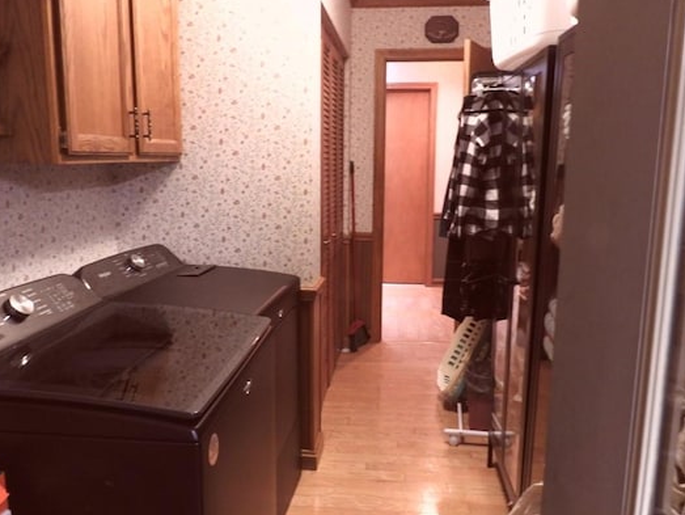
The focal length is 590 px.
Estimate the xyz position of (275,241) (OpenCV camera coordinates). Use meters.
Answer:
(-0.29, -0.07, 2.56)

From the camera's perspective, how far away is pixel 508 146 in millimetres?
2373

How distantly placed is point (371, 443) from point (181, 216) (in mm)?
1413

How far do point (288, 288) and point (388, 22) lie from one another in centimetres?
258

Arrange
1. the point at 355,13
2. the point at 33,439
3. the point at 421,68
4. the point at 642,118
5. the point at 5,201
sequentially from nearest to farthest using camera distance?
the point at 642,118 → the point at 33,439 → the point at 5,201 → the point at 355,13 → the point at 421,68

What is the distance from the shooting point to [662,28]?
1.93 ft

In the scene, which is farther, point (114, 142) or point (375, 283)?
point (375, 283)

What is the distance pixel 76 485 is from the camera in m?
1.17

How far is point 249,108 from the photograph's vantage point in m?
2.47

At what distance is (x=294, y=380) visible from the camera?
2475 mm

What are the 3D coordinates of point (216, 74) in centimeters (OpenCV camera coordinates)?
(-52, -75, 245)

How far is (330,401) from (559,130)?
7.00ft

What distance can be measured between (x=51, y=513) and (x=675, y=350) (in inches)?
45.6

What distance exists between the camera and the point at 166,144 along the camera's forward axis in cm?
225

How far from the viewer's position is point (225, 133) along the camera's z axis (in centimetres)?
248

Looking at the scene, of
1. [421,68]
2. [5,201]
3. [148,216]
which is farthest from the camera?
[421,68]

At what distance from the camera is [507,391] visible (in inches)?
96.2

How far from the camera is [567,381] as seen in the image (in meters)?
0.74

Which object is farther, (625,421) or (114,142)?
(114,142)

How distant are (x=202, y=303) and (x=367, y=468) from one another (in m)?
1.21

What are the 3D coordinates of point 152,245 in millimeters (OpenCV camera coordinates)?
(-797, -49, 2496)

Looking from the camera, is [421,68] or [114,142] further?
[421,68]

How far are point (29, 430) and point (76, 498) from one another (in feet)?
0.54
